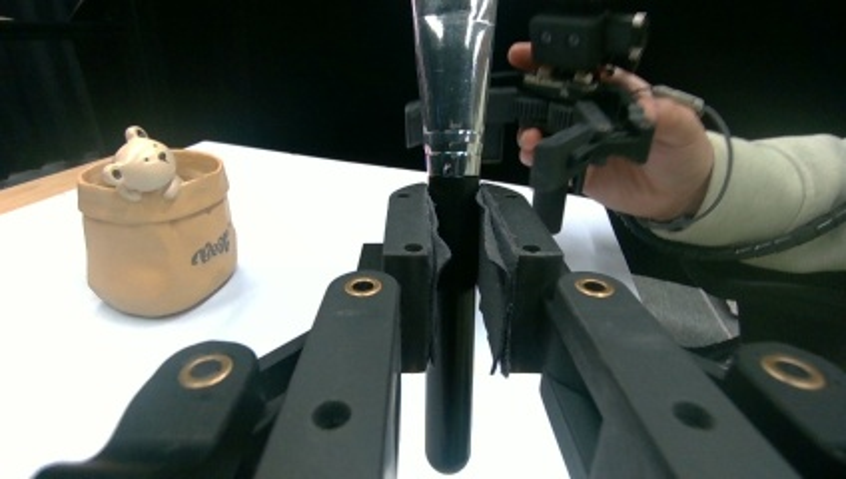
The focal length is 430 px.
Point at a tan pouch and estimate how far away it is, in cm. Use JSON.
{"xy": [154, 244], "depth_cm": 23.5}
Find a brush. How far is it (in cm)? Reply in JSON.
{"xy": [451, 330], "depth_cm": 9.9}
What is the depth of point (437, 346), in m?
0.100
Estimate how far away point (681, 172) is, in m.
0.272
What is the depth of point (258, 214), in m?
0.389
